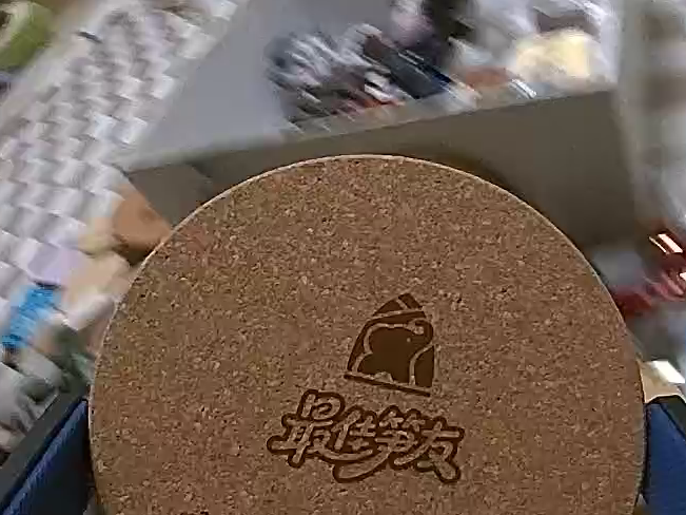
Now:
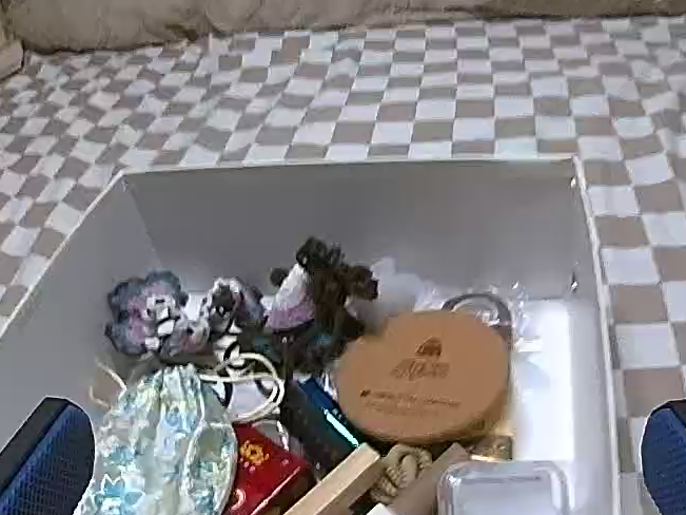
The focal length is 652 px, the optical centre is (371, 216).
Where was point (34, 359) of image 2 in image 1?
[213, 94]
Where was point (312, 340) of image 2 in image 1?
[430, 47]
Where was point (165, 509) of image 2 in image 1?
hidden
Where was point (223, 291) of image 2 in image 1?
[364, 37]
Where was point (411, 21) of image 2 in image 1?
out of view
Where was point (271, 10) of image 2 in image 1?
out of view
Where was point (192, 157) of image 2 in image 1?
out of view
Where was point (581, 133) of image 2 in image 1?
out of view
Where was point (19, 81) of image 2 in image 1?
out of view
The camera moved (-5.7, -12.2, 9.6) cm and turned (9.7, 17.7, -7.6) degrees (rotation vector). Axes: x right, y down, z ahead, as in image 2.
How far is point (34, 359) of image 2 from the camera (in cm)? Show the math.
Same point in image 1: (213, 94)
Lens distortion: too large to triangulate
Estimated depth ~ 33.3 cm
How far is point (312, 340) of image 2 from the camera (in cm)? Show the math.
Same point in image 1: (430, 47)
Lens distortion: small
With the camera's turn undone = (430, 47) rotated by (-9.7, -17.7, 7.6) degrees = (242, 155)
Shift in y = 155 - 340 = -185 px
Pixels from centre = 155 - 216 = -61 px
Depth = (focal length * move down - pixels from centre * move ahead) / shift = (652 * (-12.2) - (-61) * 9.6) / (-185) = (-7954.4 - (-585.6)) / (-185) = -7368.8 / (-185) = 39.8 cm
